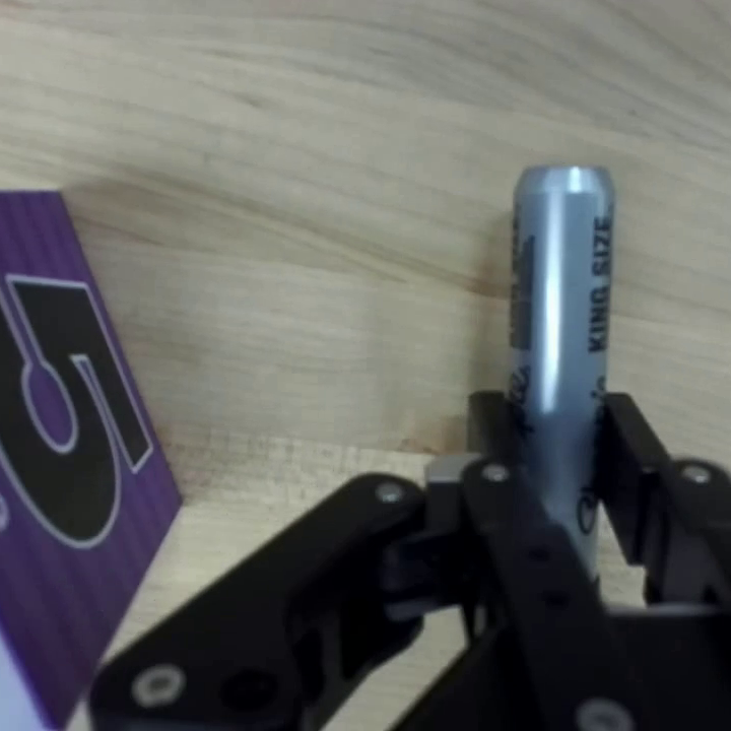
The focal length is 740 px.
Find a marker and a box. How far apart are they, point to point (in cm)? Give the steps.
Marker: pixel (562, 274), depth: about 14.9 cm
Box: pixel (59, 406), depth: about 13.4 cm
Difference across the image: about 9.7 cm
Depth difference = 14.9 - 13.4 = 1.5 cm
Total distance = sqrt(difference across the image^2 + depth difference^2) = sqrt(9.7^2 + 1.5^2) = 9.8 cm
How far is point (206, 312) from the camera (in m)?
0.17
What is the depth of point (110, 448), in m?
0.15
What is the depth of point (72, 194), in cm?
16.6
